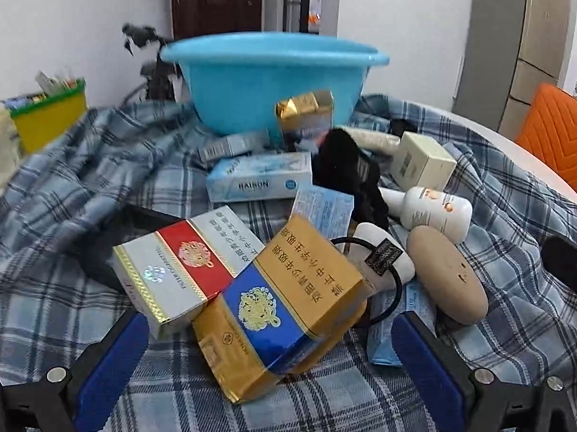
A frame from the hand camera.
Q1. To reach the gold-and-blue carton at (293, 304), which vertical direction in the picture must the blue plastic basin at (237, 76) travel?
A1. down

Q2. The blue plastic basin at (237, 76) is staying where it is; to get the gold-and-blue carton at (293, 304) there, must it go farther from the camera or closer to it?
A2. farther

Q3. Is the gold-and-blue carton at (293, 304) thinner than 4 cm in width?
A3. no

